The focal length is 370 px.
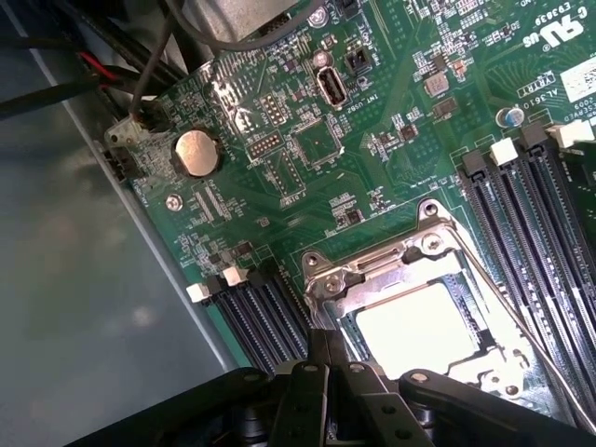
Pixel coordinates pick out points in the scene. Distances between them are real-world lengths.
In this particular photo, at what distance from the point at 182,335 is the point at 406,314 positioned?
102mm

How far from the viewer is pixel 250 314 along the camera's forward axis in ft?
0.584

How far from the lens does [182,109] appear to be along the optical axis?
161 mm

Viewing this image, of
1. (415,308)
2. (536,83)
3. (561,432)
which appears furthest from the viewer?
(415,308)

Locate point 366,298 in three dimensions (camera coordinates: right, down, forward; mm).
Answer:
(30, 31, 162)

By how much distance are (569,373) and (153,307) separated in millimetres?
186

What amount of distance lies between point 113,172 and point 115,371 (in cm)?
8.7

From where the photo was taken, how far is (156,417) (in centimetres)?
8.1

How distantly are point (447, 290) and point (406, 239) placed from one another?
2.8 centimetres

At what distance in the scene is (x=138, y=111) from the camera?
0.450 feet

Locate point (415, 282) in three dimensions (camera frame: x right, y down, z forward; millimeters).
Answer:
(50, 23, 155)

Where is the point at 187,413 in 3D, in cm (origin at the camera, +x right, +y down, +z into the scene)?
(-2.5, 4.3, 8.4)

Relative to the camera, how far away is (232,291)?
166 millimetres

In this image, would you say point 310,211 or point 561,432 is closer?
point 561,432

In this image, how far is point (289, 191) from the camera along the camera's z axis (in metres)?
0.163

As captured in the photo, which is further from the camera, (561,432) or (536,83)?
(536,83)

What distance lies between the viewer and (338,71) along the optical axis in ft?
0.476

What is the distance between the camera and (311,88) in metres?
0.149

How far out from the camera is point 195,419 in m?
0.084

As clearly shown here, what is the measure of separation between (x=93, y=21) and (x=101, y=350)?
0.138 m

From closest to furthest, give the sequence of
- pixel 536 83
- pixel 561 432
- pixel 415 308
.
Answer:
pixel 561 432 < pixel 536 83 < pixel 415 308

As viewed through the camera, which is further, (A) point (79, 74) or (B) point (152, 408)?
(A) point (79, 74)
